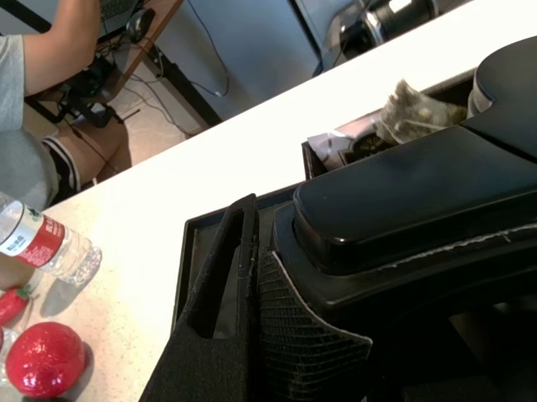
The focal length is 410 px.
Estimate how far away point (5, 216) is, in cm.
46.7
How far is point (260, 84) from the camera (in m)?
1.864
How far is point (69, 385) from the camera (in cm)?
45.1
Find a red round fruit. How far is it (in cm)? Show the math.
Position in the image: (47, 352)
Opposite edges: (20, 335), (71, 386)
Apparent size = sqrt((71 - 20)**2 + (386 - 335)**2) = 72 px
Physical size ~ 7.8 cm
Distance = focal length * physical size / apparent size = 410 * 7.8 / 72 = 44.4 cm
